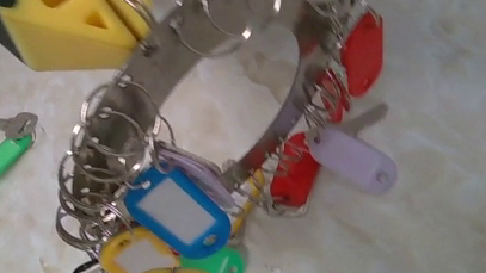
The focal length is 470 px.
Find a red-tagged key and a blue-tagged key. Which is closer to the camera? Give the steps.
Red-tagged key: pixel (294, 180), depth ≈ 26.1 cm
Blue-tagged key: pixel (168, 204), depth ≈ 15.7 cm
Compare the depths: 15.7 < 26.1
Answer: blue-tagged key
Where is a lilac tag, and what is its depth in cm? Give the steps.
Location: (342, 153)
Endpoints: (314, 137), (394, 182)
Apparent size = √((394 − 314)² + (182 − 137)²) = 92 px
Physical size ≈ 4.7 cm
Depth = focal length × physical size ÷ apparent size = 470 × 4.7 ÷ 92 = 24.0 cm
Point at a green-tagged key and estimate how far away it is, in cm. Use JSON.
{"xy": [4, 156], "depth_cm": 33.8}
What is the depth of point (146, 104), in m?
0.144
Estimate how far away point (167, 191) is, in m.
0.155
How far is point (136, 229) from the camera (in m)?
0.160
